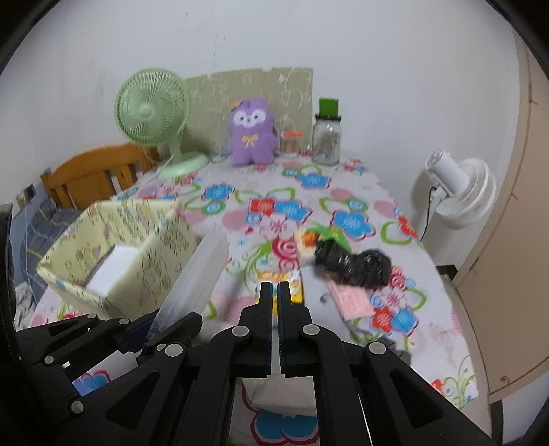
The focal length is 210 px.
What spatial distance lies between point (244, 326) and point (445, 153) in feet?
2.410

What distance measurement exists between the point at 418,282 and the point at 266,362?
0.270 m

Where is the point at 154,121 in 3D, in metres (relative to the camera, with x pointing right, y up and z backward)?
(-0.289, 0.277, -0.402)

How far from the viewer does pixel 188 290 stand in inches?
5.63

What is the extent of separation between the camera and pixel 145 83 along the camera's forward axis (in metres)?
0.336

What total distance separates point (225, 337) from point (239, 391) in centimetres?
13.6

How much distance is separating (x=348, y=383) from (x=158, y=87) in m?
0.575

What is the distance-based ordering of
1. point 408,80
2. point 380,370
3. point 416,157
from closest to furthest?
point 380,370
point 408,80
point 416,157

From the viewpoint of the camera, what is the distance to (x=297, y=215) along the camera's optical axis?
0.368 m

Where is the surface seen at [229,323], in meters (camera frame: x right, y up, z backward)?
(-0.048, -0.098, -0.217)

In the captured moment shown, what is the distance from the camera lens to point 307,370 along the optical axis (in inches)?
2.65

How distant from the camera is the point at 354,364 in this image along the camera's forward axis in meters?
0.065

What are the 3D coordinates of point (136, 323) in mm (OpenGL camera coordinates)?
(-87, -56, -105)

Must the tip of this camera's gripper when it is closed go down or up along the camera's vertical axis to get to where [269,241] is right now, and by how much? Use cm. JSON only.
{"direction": "up", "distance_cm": 2.8}

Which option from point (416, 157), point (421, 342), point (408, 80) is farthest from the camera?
point (416, 157)

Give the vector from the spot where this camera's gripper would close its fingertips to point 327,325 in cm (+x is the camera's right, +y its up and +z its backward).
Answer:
(5.9, -6.2, -8.1)

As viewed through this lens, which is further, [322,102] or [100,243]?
[322,102]

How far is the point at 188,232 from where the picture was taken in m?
0.252

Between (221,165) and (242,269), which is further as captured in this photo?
(221,165)

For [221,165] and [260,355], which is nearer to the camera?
[260,355]

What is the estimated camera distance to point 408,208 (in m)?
0.766

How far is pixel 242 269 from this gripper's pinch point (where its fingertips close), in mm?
155

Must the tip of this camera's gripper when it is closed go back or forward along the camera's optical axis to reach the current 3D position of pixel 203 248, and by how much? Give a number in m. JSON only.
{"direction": "forward", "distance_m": 0.031}

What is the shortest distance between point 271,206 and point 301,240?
135 mm

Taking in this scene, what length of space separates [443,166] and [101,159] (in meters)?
1.263

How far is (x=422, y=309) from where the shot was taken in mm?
208

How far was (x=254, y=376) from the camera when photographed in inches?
2.63
